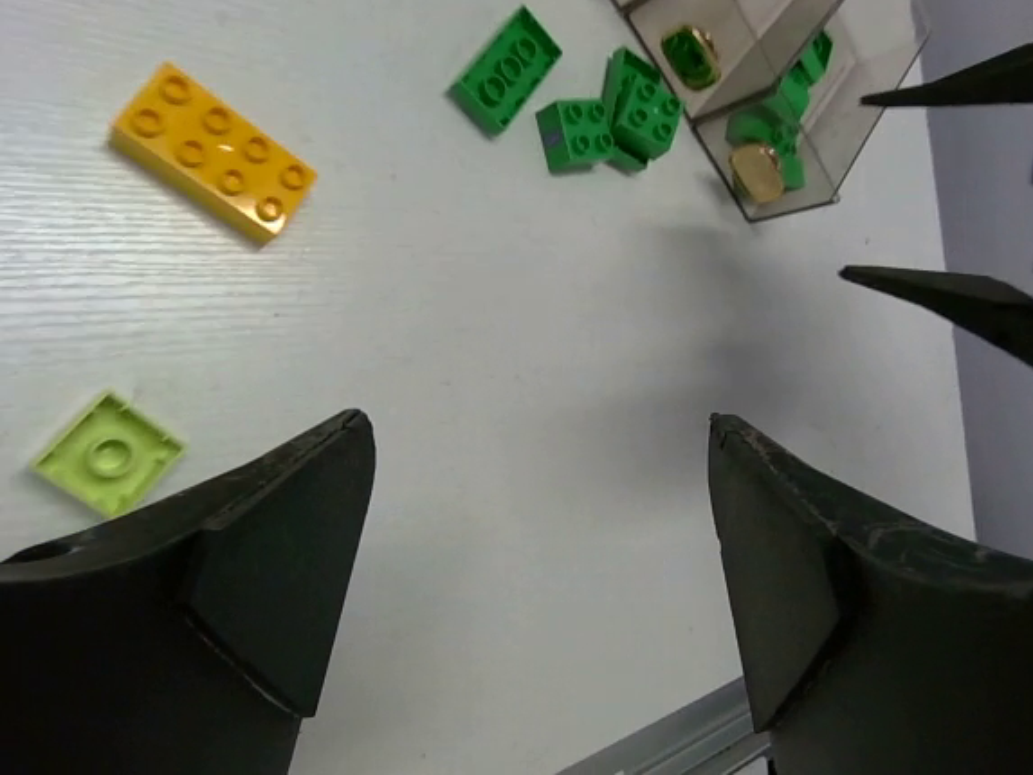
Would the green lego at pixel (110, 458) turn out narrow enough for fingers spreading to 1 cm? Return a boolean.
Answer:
False
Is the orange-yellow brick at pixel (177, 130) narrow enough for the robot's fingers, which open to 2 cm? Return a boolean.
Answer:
False
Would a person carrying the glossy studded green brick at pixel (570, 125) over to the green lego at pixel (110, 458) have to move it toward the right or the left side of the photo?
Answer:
Left
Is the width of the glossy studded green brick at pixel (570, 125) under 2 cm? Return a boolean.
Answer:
False
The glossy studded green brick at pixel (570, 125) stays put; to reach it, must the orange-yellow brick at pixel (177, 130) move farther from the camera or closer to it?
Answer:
Farther
